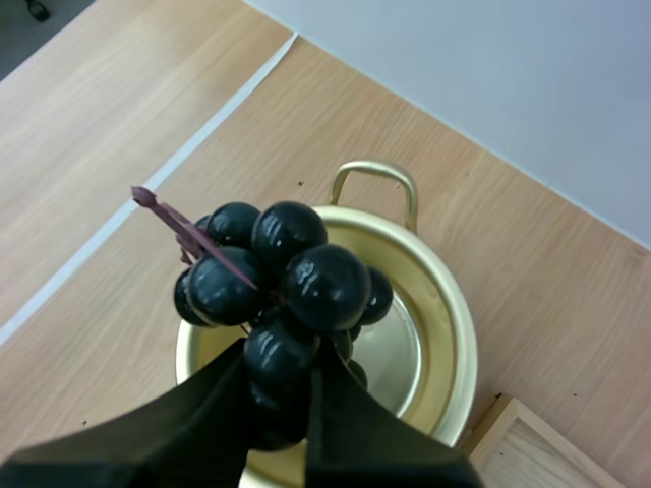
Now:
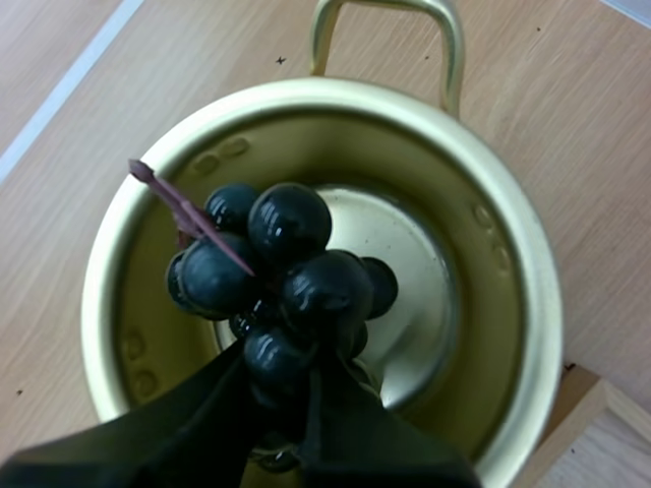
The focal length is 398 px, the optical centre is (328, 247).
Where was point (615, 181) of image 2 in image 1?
[520, 270]
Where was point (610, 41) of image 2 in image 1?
[511, 184]
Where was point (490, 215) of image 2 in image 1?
[436, 288]
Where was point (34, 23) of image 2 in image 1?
[124, 149]
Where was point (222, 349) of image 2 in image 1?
hidden
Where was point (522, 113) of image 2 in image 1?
[460, 225]
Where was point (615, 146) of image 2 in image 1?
[519, 248]
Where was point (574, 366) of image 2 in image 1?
[501, 395]
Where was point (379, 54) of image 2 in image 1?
[367, 183]
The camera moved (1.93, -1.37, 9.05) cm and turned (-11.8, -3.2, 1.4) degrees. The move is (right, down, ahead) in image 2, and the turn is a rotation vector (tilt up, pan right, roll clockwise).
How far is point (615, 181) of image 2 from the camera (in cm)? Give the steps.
Match in image 1: (520, 270)
Lens distortion: small
Without the rotation = (520, 270) rotated by (11.8, 3.2, -1.4) degrees = (550, 182)
Disparity in x = 550 - 615 = -65 px
Pixels from centre = 550 - 328 = 222 px
Depth = (focal length * move right - pixels from centre * move ahead) / disparity = (398 * 1.93 - 222 * 9.05) / (-65) = (768.14 - 2009.1) / (-65) = -1240.96 / (-65) = 19.1 cm
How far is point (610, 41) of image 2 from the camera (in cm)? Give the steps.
Match in image 1: (511, 184)
Lens distortion: small
Without the rotation = (511, 184) rotated by (11.8, 3.2, -1.4) degrees = (548, 87)
Disparity in x = 548 - 610 = -62 px
Pixels from centre = 548 - 328 = 220 px
Depth = (focal length * move right - pixels from centre * move ahead) / disparity = (398 * 1.93 - 220 * 9.05) / (-62) = (768.14 - 1991) / (-62) = -1222.86 / (-62) = 19.7 cm
